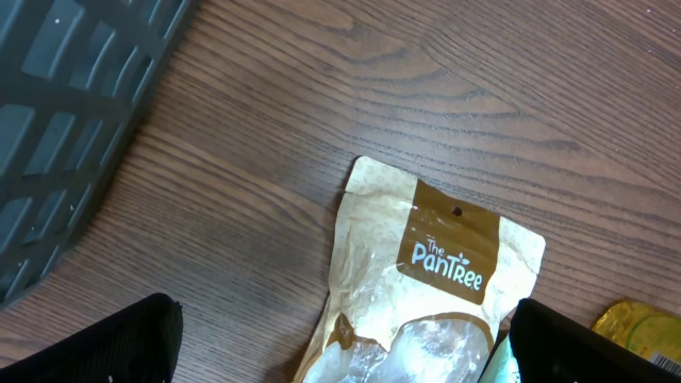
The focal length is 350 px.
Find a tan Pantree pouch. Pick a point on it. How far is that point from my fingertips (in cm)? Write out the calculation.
Where the fingertips would meet: pixel (337, 314), depth ≈ 9.5 cm
Tan Pantree pouch: pixel (436, 261), depth ≈ 21.4 cm
Forward = object depth - fingertip depth = 21.4 - 9.5 = 11.9 cm
Right of the fingertips ≈ 6.0 cm
Down from the fingertips ≈ 0.9 cm
Straight-line distance = √(forward² + right² + down²) = √(11.9² + 6.0² + 0.9²) = 13.4 cm
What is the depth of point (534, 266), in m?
0.25
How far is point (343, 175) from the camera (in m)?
0.24
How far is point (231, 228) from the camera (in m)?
0.23
